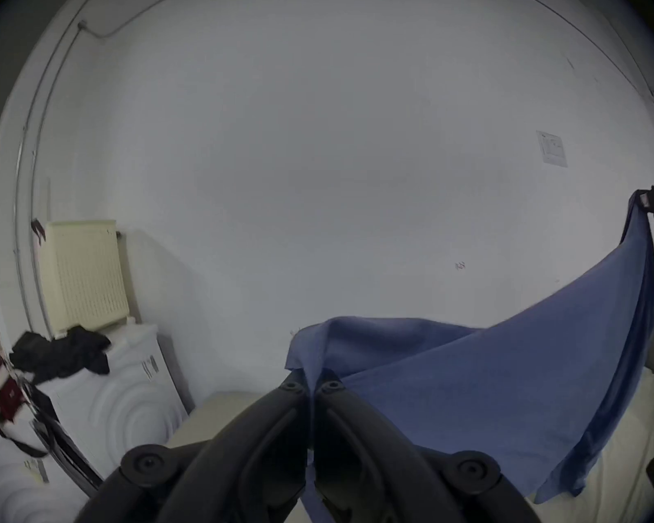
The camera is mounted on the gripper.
the depth at pixel <159, 184>?
A) 0.79 m
B) 0.44 m
A) 0.79 m
Please determine how far apart pixel <180, 254> and pixel <217, 130> are.
A) 0.52 m
B) 0.27 m
C) 1.02 m
A) 0.52 m
Depth of pixel <217, 130> from the viewer?
A) 0.46 m
B) 0.29 m
C) 0.18 m
D) 0.75 m
D) 0.75 m
So how far away from us is pixel <204, 405> in this picture?
A) 1.86 m
B) 3.02 m
C) 1.15 m
D) 0.71 m
D) 0.71 m
